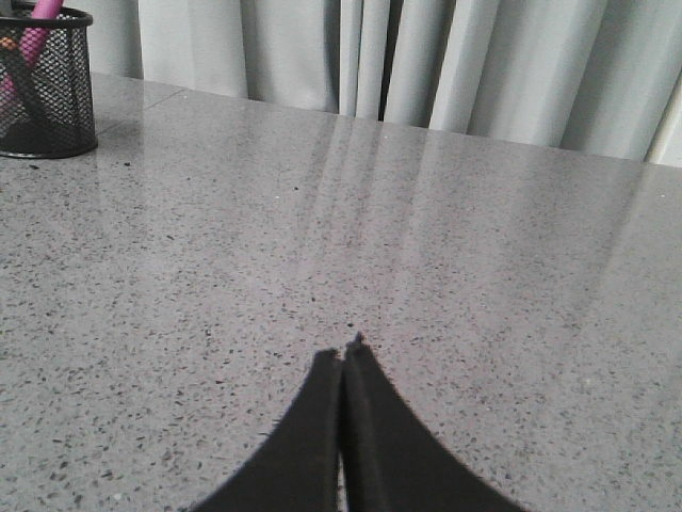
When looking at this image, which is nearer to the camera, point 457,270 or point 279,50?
point 457,270

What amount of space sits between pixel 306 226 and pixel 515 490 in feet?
0.68

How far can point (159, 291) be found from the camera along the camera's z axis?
10.21 inches

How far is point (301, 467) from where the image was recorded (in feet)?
0.23

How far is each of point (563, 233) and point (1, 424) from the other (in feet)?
1.19

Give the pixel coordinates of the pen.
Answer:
[48, 8]

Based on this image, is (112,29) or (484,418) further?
(112,29)

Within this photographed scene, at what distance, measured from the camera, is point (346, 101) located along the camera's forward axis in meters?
0.64

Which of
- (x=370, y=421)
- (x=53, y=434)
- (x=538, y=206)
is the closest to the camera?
(x=370, y=421)

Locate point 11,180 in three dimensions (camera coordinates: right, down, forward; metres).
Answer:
(-0.217, -0.042, 0.342)

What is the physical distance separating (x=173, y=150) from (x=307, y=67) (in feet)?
0.90

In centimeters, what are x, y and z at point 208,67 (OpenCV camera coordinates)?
(-16.3, -21.1, 62.7)

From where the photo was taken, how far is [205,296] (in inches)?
10.30

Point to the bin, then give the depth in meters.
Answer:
(45, 85), 0.370 meters

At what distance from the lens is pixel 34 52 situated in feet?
1.17

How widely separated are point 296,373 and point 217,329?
0.04m

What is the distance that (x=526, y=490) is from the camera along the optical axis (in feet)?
0.61

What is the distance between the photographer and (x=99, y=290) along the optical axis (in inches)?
9.98

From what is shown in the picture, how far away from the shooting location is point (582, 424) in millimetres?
219
